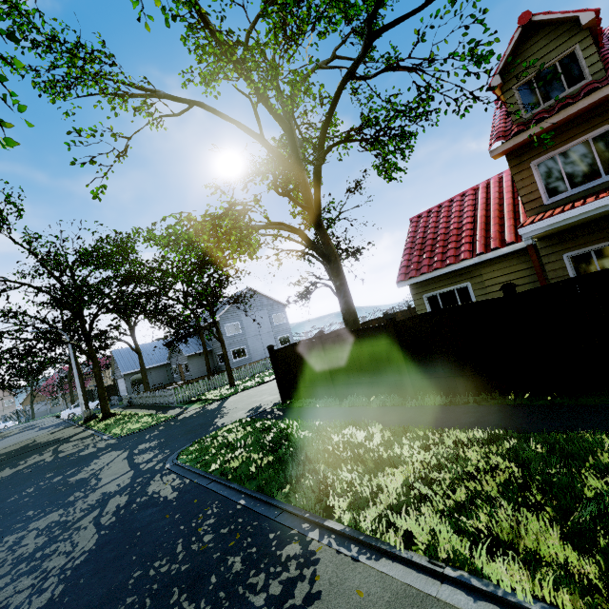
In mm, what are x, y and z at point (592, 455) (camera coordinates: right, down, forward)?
(3624, 1899, 3834)

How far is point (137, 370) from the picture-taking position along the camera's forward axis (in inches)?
1523

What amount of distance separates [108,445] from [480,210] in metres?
18.8

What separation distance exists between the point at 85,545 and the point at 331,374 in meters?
6.92

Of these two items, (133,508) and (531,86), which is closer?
(133,508)

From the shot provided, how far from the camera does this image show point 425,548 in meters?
3.20

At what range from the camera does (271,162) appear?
16.5 metres

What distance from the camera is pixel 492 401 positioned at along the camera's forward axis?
620cm

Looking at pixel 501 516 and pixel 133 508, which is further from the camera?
pixel 133 508

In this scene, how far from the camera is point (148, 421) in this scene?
55.4 ft

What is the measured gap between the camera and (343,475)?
16.5ft

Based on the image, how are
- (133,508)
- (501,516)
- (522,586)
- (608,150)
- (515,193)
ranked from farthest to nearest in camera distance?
1. (515,193)
2. (608,150)
3. (133,508)
4. (501,516)
5. (522,586)

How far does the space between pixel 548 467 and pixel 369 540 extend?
2.37 metres

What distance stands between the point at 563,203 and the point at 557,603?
10225 millimetres

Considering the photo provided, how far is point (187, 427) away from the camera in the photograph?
12.6 metres

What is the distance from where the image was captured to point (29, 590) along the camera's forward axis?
4.43 meters

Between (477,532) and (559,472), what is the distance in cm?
154

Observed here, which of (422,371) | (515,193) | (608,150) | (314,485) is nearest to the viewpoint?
(314,485)

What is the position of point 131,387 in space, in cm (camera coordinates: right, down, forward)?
(-2120, 1022, 3738)

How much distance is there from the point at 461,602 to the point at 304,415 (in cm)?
704

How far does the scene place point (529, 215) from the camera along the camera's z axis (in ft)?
31.6

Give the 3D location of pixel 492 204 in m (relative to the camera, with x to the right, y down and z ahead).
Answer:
(7.56, -4.04, 12.24)

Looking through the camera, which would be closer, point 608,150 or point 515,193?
point 608,150
